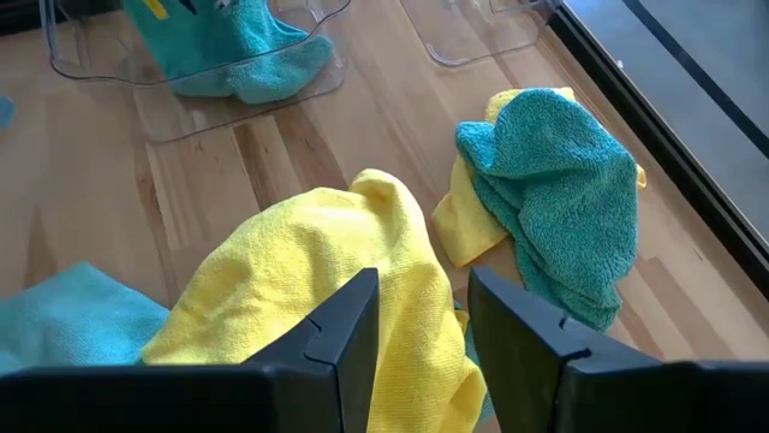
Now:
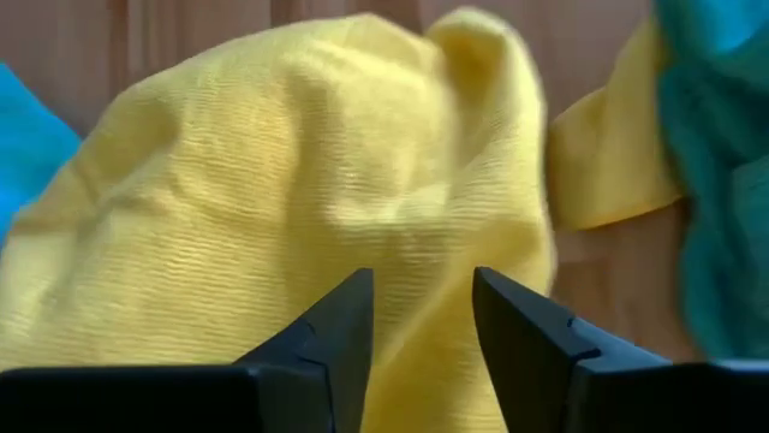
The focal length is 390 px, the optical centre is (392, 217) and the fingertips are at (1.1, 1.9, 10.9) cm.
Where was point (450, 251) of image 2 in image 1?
[398, 284]
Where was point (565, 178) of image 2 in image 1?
[446, 242]
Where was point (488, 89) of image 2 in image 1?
[392, 209]
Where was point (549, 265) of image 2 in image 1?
[448, 286]
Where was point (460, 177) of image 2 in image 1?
[393, 252]
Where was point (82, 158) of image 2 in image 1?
[187, 302]
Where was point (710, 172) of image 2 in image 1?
[511, 219]
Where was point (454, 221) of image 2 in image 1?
[396, 271]
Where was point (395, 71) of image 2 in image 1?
[345, 212]
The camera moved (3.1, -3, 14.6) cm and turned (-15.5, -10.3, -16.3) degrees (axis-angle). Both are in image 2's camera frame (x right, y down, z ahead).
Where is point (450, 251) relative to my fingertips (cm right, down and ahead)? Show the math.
Match in image 1: (398, 284)
Lens distortion: small
With the camera's turn undone = (398, 284) rotated by (15.5, 10.3, 16.3) degrees = (464, 188)
Shift in y = 188 - 251 = -63 px
Pixels from centre = 188 - 217 = -29 px
Depth = (focal length * move down - pixels from centre * move ahead) / shift = (390 * (-3) - (-29) * 14.6) / (-63) = (-1170 - (-423.4)) / (-63) = -746.6 / (-63) = 11.9 cm
Right of the camera = (x - centre x) * depth / focal length = (450 - 392) * 11.9 / 390 = 1.8 cm
Down from the camera = (y - centre y) * depth / focal length = (251 - 217) * 11.9 / 390 = 1.0 cm
From the fingertips = (right, down, depth) - fingertips = (1.8, 1.0, 11.9) - (1.1, 1.9, 10.9) = (0.7, -0.9, 1.0) cm
Between the fingers? maybe
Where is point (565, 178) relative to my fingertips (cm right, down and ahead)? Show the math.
Match in image 1: (446, 242)
Lens distortion: small
With the camera's turn undone = (446, 242) rotated by (15.5, 10.3, 16.3) degrees = (526, 161)
Shift in x = 526 - 565 = -39 px
Pixels from centre = 526 - 392 = 134 px
Depth = (focal length * move right - pixels from centre * move ahead) / shift = (390 * 3.1 - 134 * 14.6) / (-39) = (1209 - 1956.4) / (-39) = -747.4 / (-39) = 19.2 cm
Right of the camera = (x - centre x) * depth / focal length = (565 - 392) * 19.2 / 390 = 8.5 cm
Down from the camera = (y - centre y) * depth / focal length = (178 - 217) * 19.2 / 390 = -1.9 cm
From the fingertips = (right, down, depth) - fingertips = (8.5, -1.9, 19.2) - (1.1, 1.9, 10.9) = (7.4, -3.8, 8.3) cm
Between the fingers? no
